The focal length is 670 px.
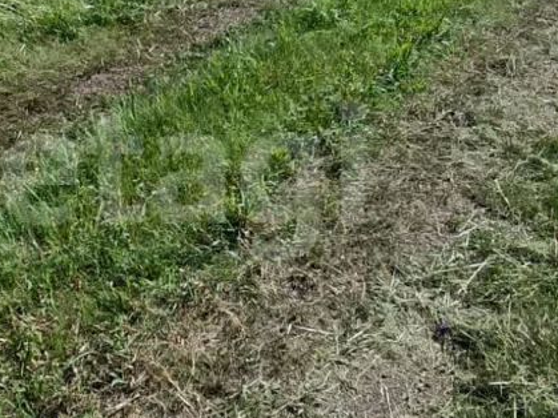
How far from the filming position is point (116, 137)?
3.36m

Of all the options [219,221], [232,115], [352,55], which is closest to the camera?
[219,221]

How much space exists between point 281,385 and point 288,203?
1.00 metres

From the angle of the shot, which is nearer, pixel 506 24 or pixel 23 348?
pixel 23 348

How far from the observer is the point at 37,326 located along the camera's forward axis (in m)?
2.35

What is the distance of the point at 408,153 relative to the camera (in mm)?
3516

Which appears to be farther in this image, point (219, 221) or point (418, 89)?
point (418, 89)

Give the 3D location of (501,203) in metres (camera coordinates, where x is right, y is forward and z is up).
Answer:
(0.99, 3.22, 0.03)

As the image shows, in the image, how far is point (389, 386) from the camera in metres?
2.37

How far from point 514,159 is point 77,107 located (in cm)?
235

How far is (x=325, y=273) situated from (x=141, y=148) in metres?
1.15

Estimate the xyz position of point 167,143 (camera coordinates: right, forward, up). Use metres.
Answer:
(-0.57, 3.30, 0.33)

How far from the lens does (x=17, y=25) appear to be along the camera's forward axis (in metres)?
4.41

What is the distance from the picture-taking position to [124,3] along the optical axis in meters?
4.88

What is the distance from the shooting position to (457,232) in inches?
120

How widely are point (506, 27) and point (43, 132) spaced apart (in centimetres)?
328

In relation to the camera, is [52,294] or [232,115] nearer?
[52,294]

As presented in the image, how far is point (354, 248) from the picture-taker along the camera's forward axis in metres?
2.91

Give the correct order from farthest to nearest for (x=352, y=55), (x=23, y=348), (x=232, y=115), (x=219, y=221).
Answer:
(x=352, y=55)
(x=232, y=115)
(x=219, y=221)
(x=23, y=348)

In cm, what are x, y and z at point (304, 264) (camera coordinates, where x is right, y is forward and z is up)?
(9, 281, -22)

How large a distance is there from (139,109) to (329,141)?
3.39 ft

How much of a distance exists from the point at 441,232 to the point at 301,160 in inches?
29.8

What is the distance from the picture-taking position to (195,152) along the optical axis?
3.26m
